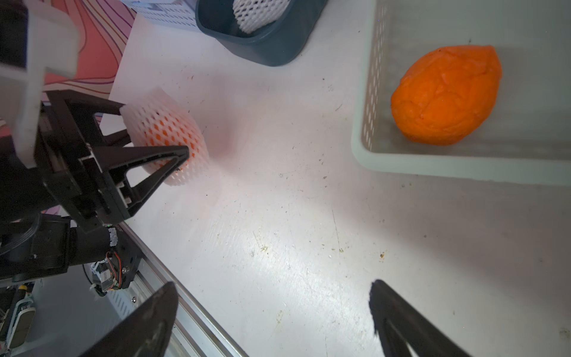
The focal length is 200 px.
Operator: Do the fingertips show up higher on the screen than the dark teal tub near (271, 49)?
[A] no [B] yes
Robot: A
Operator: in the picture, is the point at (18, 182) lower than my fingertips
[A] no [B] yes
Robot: A
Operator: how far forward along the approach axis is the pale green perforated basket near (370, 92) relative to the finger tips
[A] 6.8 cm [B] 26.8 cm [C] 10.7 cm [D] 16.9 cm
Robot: C
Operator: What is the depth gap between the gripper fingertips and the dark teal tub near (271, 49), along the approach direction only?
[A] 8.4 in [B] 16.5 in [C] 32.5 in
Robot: A
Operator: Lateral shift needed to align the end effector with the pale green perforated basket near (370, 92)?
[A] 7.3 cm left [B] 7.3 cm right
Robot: B
